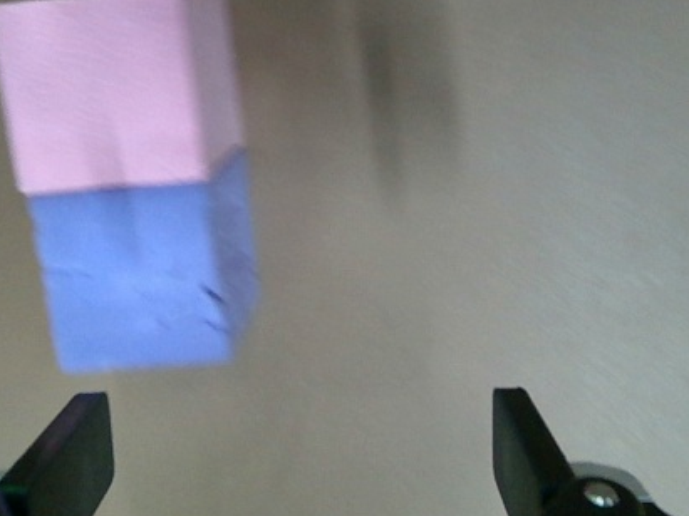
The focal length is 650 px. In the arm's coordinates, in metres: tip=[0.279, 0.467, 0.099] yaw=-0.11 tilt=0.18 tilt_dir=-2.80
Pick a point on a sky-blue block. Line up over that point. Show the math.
Sky-blue block: pixel (150, 267)
Spot straight below the gripper: (356, 260)
Error right in the picture ≈ -0.058 m
Error up in the picture ≈ 0.018 m
Picture right, in the arm's axes = (cos(yaw), sin(yaw)) = (cos(-0.11), sin(-0.11)) = (0.994, -0.110)
Picture up, in the arm's axes = (-sin(yaw), cos(yaw)) = (0.110, 0.994)
Move = error right × picture right + error up × picture up = -0.058 × (0.994, -0.110) + 0.018 × (0.110, 0.994) = (-0.056, 0.024) m
Target = tip + move = (0.279, 0.467) + (-0.056, 0.024) = (0.223, 0.491) m
Distance to move = √((-0.056)² + 0.024²) = 0.061 m
Lined up already (within 0.02 m)? 0.061 ≥ 0.02, so no
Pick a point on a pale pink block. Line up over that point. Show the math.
Pale pink block: pixel (116, 79)
Spot straight below the gripper: (356, 260)
Error right in the picture ≈ -0.065 m
Error up in the picture ≈ 0.077 m
Picture right, in the arm's axes = (cos(yaw), sin(yaw)) = (cos(-0.11), sin(-0.11)) = (0.994, -0.110)
Picture up, in the arm's axes = (-sin(yaw), cos(yaw)) = (0.110, 0.994)
Move = error right × picture right + error up × picture up = -0.065 × (0.994, -0.110) + 0.077 × (0.110, 0.994) = (-0.056, 0.084) m
Target = tip + move = (0.279, 0.467) + (-0.056, 0.084) = (0.223, 0.551) m
Distance to move = √((-0.056)² + 0.084²) = 0.101 m
Lined up already (within 0.02 m)? 0.101 ≥ 0.02, so no
